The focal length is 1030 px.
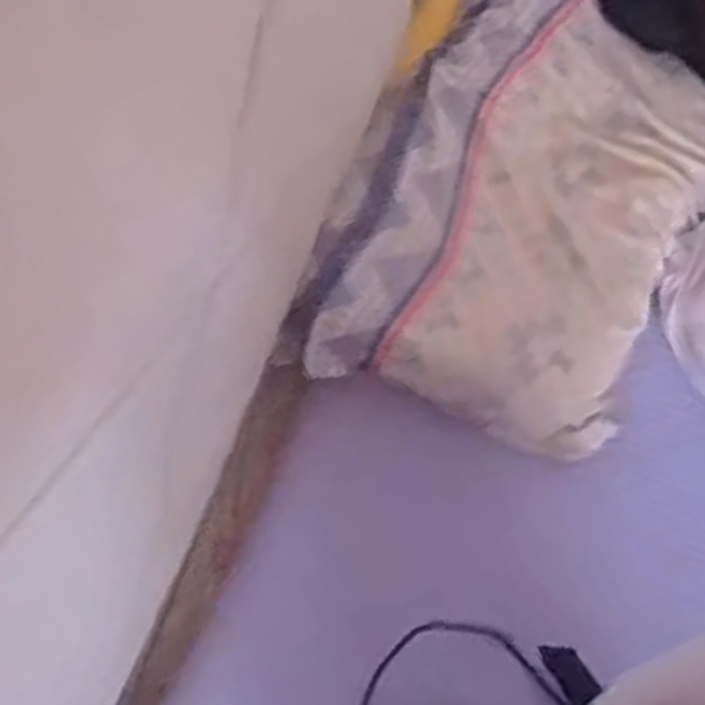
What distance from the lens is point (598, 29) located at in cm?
105.9

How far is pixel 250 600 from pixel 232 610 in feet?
0.067

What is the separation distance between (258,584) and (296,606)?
45 mm

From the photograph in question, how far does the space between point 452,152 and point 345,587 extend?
0.456 m

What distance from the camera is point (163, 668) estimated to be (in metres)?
1.035

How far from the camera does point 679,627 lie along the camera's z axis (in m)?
1.036

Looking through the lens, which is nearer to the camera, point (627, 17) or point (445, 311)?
point (445, 311)

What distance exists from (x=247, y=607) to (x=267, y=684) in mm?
77

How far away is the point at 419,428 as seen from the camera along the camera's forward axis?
107.9 cm

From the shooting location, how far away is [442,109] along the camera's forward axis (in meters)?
1.038

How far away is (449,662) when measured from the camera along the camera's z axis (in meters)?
1.047

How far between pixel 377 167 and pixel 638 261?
0.282 m

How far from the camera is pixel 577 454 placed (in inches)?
40.97

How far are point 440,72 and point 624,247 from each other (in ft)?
0.856

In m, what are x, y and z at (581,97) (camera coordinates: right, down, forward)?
(0.241, -0.269, 1.065)

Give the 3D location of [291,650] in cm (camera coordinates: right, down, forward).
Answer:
(-6.0, 29.9, 105.8)

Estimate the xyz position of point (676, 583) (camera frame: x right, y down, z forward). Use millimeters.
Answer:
(331, 235, 1046)

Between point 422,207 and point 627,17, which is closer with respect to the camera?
point 422,207

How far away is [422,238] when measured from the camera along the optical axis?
3.273ft

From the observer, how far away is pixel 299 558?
1.070m
